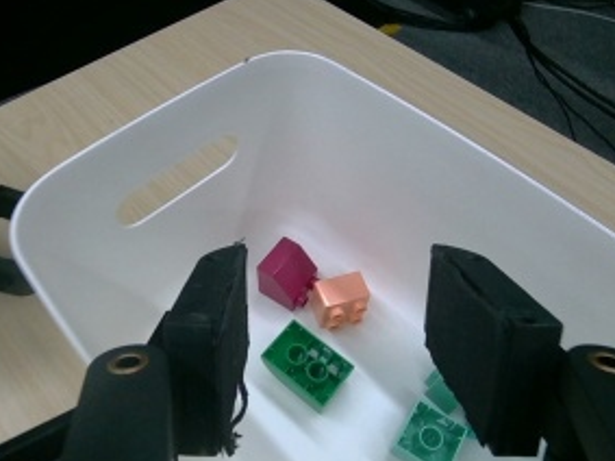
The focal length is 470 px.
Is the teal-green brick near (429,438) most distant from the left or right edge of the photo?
left
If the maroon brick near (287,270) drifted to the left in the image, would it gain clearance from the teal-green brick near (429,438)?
yes
